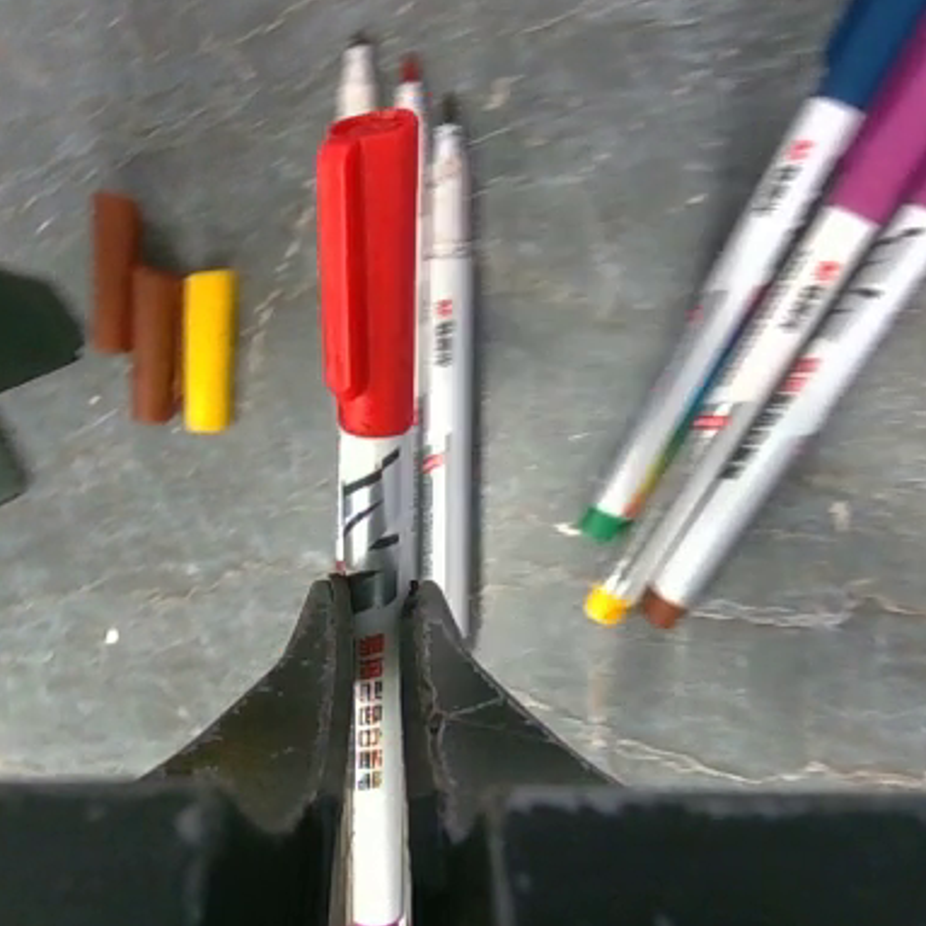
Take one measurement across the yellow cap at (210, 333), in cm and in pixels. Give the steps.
Real size ≈ 4.1 cm
Edges: (210, 271), (210, 431)
Size in pixels = 431 - 271 = 160 px
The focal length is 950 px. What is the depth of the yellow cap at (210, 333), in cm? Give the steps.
Distance = focal length · real size / size in pixels = 950 · 4.1 / 160 = 24.3 cm
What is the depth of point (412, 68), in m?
0.214
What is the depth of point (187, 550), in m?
0.272
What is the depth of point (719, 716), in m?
0.220
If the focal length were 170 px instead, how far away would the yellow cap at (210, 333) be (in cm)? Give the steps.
Distance = focal length · real size / size in pixels = 170 · 4.1 / 160 = 4.4 cm
